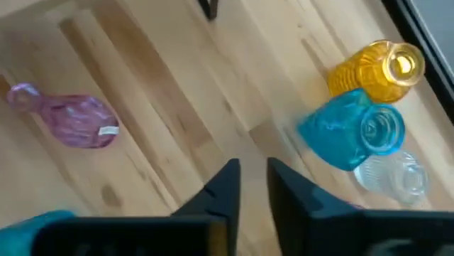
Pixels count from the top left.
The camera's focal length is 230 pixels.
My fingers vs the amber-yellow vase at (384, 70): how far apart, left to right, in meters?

right: 0.150 meters

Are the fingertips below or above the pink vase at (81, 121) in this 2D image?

below

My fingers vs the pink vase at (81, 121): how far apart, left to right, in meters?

left: 0.173 meters

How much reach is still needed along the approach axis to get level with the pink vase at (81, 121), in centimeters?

about 13.8 centimeters

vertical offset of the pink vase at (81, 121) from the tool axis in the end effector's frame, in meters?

down: 0.024 meters

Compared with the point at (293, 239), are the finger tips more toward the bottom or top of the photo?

top

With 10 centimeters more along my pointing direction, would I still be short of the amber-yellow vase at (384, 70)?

yes

